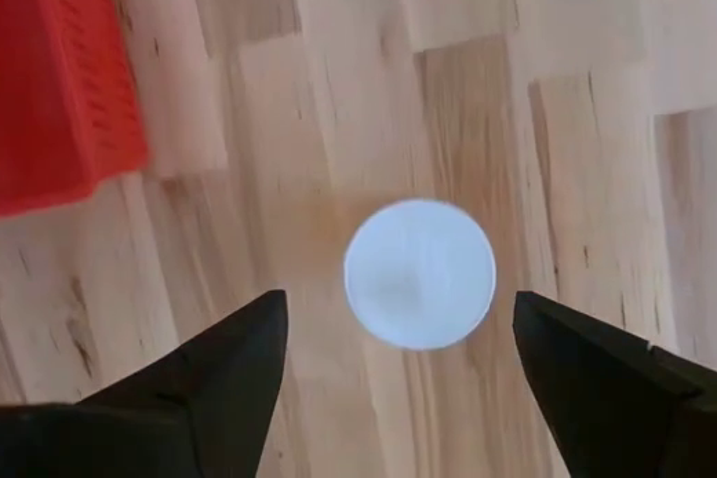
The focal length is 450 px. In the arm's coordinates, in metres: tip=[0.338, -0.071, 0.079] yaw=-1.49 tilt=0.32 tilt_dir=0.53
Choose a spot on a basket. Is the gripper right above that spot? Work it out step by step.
Basket: pixel (13, 108)
Spot straight below the gripper: (410, 288)
Error right in the image ≈ -0.186 m
Error up in the image ≈ 0.068 m
Image right, in the arm's axes = (cos(yaw), sin(yaw)) = (cos(-1.49), sin(-1.49)) = (0.081, -0.997)
Image up, in the arm's axes = (-sin(yaw), cos(yaw)) = (0.997, 0.081)
Move = error right · image right + error up · image up = -0.186 · (0.081, -0.997) + 0.068 · (0.997, 0.081) = (0.053, 0.191) m
Goal = tip + move = (0.338, -0.071) + (0.053, 0.191) = (0.391, 0.120) m
Length of the move = √(0.053² + 0.191²) = 0.198 m
Lined up (within 0.02 m)? 0.198 ≥ 0.02, so no
